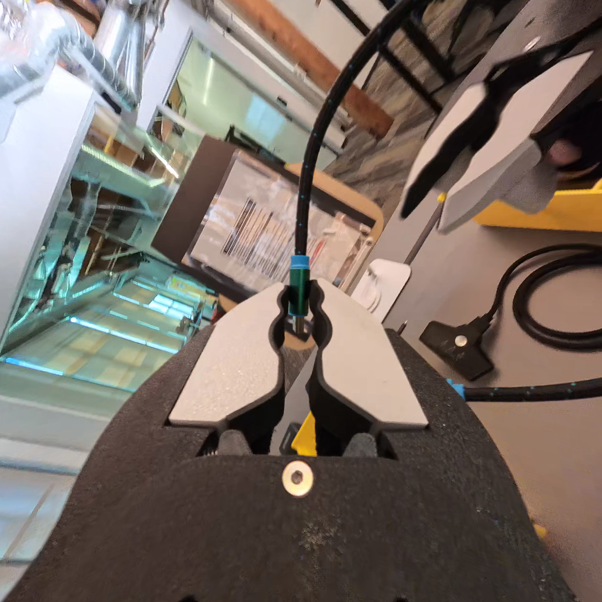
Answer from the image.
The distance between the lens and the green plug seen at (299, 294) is 13.2 centimetres.
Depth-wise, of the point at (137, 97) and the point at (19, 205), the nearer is the point at (19, 205).
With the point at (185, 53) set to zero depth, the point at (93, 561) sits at -309.1 centimetres.
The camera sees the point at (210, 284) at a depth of 52.5 centimetres.
